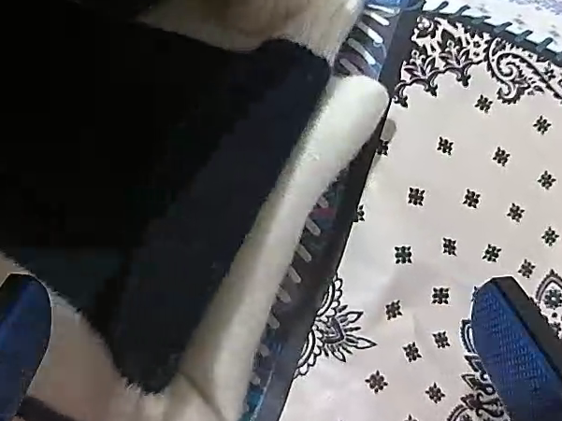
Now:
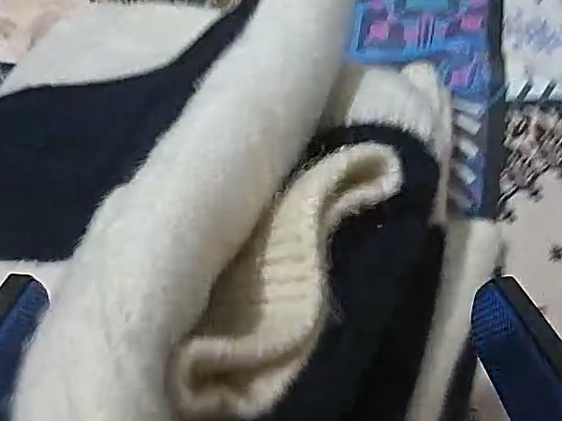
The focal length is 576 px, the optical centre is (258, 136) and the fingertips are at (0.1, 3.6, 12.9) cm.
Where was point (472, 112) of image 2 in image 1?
[385, 11]
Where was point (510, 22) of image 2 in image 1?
out of view
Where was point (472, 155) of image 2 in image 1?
[376, 43]
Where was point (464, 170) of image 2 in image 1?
[365, 52]
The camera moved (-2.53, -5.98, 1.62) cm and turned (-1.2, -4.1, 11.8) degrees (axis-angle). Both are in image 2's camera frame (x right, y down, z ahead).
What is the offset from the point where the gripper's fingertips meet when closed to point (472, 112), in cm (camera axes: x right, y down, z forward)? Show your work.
Match in image 1: (385, 11)
Lens distortion: small
Without the rotation = (385, 11) rotated by (1.2, 4.1, -11.8) degrees = (399, -32)
Disparity in y = -32 - 112 = -144 px
Pixels from centre = -32 - 136 = -168 px
Depth = (focal length * move down - pixels from centre * move ahead) / disparity = (576 * (-5.98) - (-168) * 1.62) / (-144) = (-3444.48 - (-272.16)) / (-144) = -3172.32 / (-144) = 22.0 cm
Right of the camera: about 8.6 cm
Down from the camera: about -1.0 cm
Offset = (right, down, depth) - fingertips = (8.6, -1.0, 22.0) - (0.1, 3.6, 12.9) = (8.5, -4.6, 9.1) cm
Between the fingers? no
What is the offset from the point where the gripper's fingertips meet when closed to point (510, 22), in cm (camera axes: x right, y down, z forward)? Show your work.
Match in image 1: out of view, so can't triangulate
Depth by eye: about 23.7 cm
Right of the camera: about 11.3 cm
Down from the camera: about -5.1 cm
Offset = (right, down, depth) - fingertips = (11.3, -5.1, 23.7) - (0.1, 3.6, 12.9) = (11.2, -8.7, 10.8) cm
Between the fingers? no
